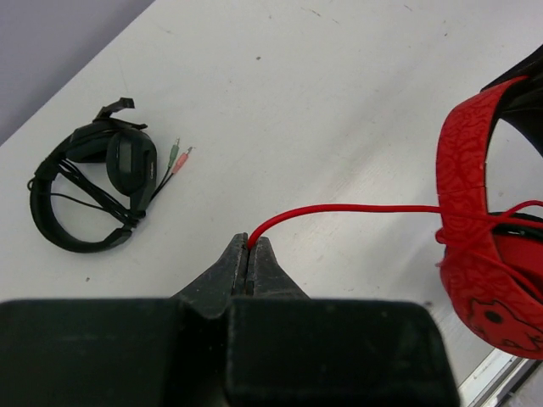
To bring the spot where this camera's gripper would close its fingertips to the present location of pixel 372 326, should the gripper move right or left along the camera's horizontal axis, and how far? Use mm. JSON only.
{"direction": "right", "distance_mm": 16}

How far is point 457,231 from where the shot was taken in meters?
0.20

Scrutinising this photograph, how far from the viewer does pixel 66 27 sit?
1.619ft

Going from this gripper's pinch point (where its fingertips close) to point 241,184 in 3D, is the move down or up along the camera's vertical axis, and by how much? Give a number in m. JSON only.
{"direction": "up", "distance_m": 0.048}

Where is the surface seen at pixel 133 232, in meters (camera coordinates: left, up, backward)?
(0.187, -0.037, -0.472)

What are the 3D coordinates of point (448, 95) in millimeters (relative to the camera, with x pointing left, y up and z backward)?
(-247, 150, -445)

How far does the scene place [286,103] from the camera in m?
0.48

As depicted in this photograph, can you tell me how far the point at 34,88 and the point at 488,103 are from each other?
61.1 centimetres

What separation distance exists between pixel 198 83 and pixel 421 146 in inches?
13.16

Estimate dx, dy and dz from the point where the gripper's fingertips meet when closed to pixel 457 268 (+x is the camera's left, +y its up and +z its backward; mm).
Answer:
(-128, -23, -61)

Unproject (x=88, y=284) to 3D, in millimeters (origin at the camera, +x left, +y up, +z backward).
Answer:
(248, -110, -465)

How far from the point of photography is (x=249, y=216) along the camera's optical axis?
0.45m

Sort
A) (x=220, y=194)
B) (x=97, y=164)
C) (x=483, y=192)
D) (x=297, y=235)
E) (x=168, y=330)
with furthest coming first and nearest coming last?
(x=97, y=164) > (x=220, y=194) > (x=297, y=235) > (x=483, y=192) > (x=168, y=330)

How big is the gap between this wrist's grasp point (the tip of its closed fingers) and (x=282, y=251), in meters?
0.29

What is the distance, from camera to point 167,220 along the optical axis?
1.534ft

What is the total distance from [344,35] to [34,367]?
54.7cm

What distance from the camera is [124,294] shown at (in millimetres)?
454

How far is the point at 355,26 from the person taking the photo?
1.600ft

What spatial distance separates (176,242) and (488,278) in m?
0.37

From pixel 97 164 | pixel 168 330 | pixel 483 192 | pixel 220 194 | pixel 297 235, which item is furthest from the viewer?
pixel 97 164

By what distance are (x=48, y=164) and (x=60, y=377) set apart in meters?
0.52

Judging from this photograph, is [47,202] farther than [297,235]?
Yes

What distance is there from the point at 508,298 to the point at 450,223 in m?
0.05

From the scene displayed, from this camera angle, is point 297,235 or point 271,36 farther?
point 271,36

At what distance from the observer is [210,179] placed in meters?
0.47

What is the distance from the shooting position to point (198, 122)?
19.42 inches

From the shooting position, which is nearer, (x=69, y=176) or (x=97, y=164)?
(x=69, y=176)
